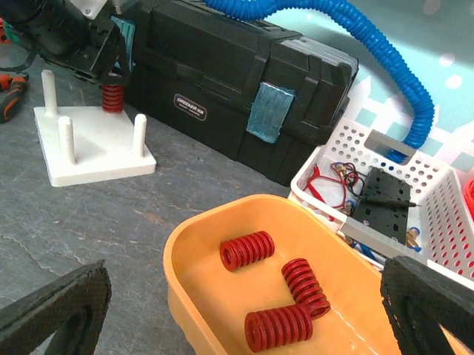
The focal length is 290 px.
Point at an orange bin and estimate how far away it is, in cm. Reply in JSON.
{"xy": [211, 299], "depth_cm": 25.9}
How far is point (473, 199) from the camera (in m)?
0.369
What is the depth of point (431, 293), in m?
0.069
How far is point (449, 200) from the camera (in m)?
0.408
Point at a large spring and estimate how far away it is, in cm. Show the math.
Location: (277, 327)
Edges: (245, 334), (310, 318)
Apparent size = √((310 - 245)² + (334 - 318)²) = 67 px
Real size ≈ 5.6 cm
Depth = focal length × real size / apparent size = 290 × 5.6 / 67 = 24.2 cm
